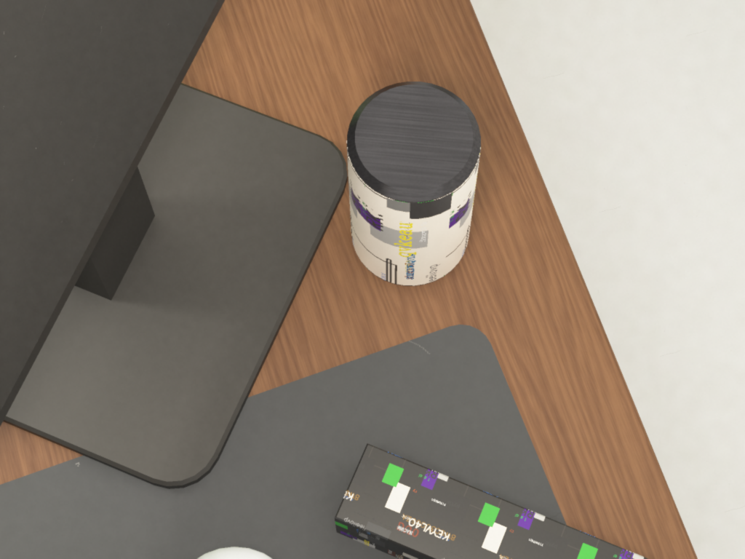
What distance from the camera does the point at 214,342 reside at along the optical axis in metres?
0.811

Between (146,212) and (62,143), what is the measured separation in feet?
0.592

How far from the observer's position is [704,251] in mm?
1589

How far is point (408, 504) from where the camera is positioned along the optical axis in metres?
0.751

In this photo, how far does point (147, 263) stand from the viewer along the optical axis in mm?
828

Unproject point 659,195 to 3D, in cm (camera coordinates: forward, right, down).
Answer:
(161.3, 31.0, -9.1)

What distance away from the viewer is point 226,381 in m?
0.803

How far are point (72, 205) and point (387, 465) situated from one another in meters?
0.207

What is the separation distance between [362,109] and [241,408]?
17.9 cm

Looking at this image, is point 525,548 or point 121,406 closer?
point 525,548

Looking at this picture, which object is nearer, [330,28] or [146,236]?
[146,236]

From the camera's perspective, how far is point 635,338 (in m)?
1.554

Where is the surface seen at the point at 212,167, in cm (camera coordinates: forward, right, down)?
(84.8, -9.1, -6.3)

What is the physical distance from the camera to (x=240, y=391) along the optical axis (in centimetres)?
80.0

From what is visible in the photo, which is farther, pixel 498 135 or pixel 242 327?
pixel 498 135

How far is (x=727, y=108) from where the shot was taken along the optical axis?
1650mm

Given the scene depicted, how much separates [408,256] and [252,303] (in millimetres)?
93

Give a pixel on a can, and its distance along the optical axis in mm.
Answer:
(412, 181), 723 mm
